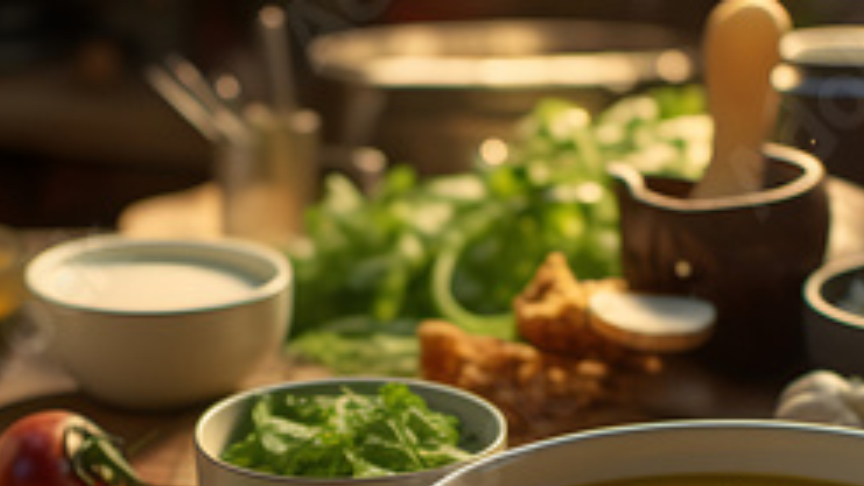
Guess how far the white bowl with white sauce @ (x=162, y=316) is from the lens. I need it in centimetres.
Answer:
108.1 cm
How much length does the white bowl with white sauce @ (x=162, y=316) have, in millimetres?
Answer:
105 mm
